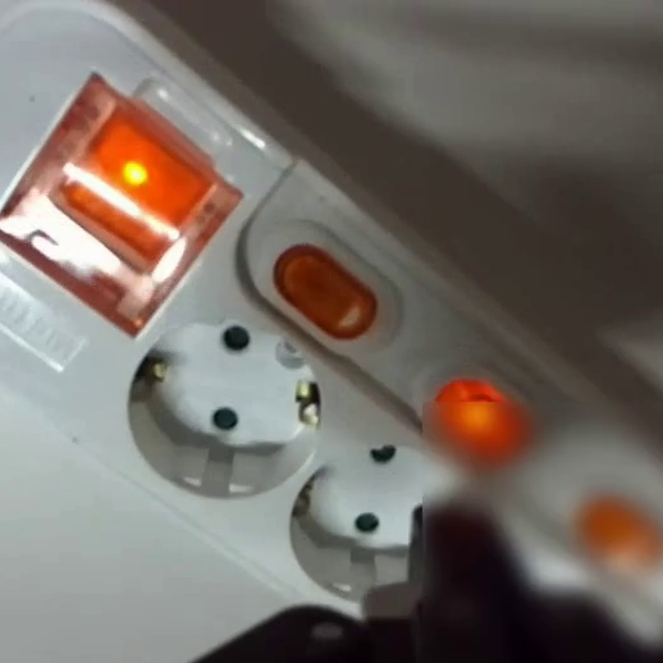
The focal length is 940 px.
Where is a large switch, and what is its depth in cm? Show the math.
Pixel: (140, 184)
Endpoints: (58, 282), (173, 127)
Apparent size = sqrt((173 - 58)**2 + (282 - 127)**2) = 193 px
True size ~ 3.6 cm
Depth = focal length * true size / apparent size = 940 * 3.6 / 193 = 17.5 cm
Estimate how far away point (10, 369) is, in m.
0.18
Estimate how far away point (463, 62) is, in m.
0.20
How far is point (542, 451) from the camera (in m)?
0.20
